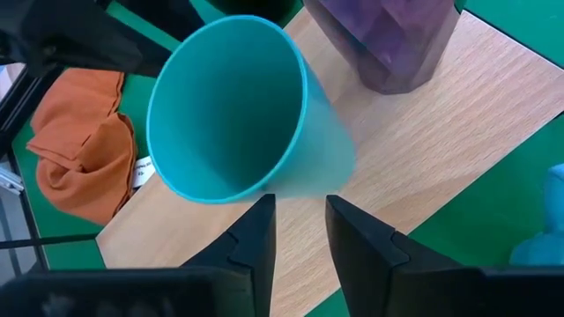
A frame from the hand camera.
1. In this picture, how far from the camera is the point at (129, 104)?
About 0.41 m
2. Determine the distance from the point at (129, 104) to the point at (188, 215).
About 0.22 m
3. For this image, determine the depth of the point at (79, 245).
About 0.41 m
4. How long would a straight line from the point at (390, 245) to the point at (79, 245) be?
About 0.47 m
